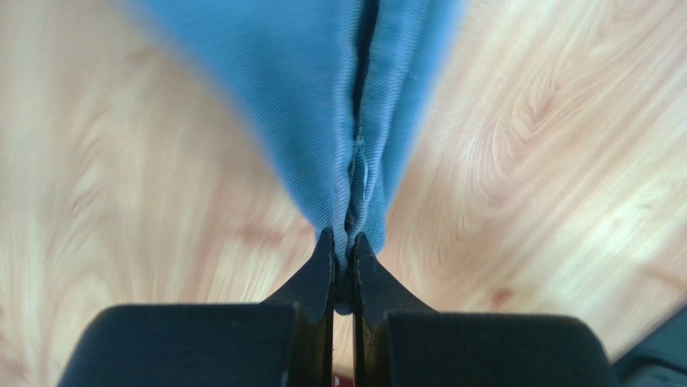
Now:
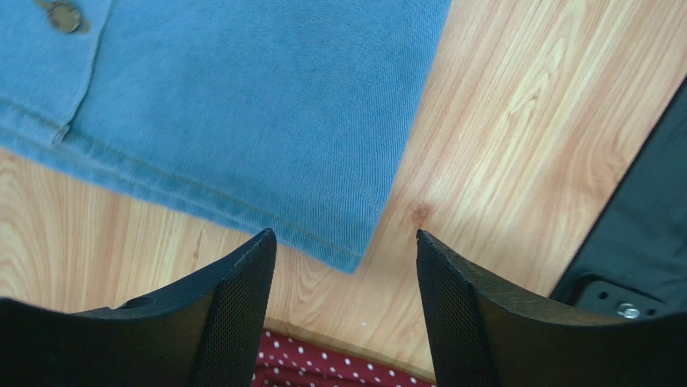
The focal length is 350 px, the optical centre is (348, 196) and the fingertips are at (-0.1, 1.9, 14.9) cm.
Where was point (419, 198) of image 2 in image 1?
[503, 285]
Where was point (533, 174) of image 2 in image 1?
[623, 273]
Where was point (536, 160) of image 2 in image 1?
[631, 261]
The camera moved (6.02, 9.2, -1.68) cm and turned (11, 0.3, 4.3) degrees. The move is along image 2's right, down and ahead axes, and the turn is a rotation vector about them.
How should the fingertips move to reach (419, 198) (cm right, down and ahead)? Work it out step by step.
In image 1: (503, 285)
Lens distortion: small
Corrected for the turn = (503, 285) rotated by (-11, -0.3, -4.3) degrees = (521, 348)
Parallax in y = 348 - 198 = 150 px
Pixels from centre = 348 - 196 = 152 px
Depth = (focal length * move down - pixels from centre * move ahead) / parallax = (350 * 9.2 - 152 * (-1.68)) / 150 = (3220 - (-255.36)) / 150 = 3475.36 / 150 = 23.2 cm
Right of the camera = (x - centre x) * depth / focal length = (419 - 348) * 23.2 / 350 = 4.7 cm
Down from the camera = (y - centre y) * depth / focal length = (198 - 196) * 23.2 / 350 = 0.1 cm
Offset = (right, down, depth) - fingertips = (4.7, 0.1, 23.2) - (-0.1, 1.9, 14.9) = (4.8, -1.8, 8.3) cm
If I closed now, would that point be between the fingertips? no
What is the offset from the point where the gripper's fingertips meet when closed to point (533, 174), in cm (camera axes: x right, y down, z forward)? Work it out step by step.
In image 1: (623, 273)
Lens distortion: small
Corrected for the turn = (623, 273) rotated by (-11, -0.3, -4.3) degrees = (644, 324)
Parallax in y = 324 - 174 = 150 px
Pixels from centre = 324 - 196 = 128 px
Depth = (focal length * move down - pixels from centre * move ahead) / parallax = (350 * 9.2 - 128 * (-1.68)) / 150 = (3220 - (-215.04)) / 150 = 3435.04 / 150 = 22.9 cm
Right of the camera = (x - centre x) * depth / focal length = (533 - 348) * 22.9 / 350 = 12.1 cm
Down from the camera = (y - centre y) * depth / focal length = (174 - 196) * 22.9 / 350 = -1.4 cm
Offset = (right, down, depth) - fingertips = (12.1, -1.4, 22.9) - (-0.1, 1.9, 14.9) = (12.2, -3.3, 8.0) cm
If I closed now, would that point be between the fingertips? no
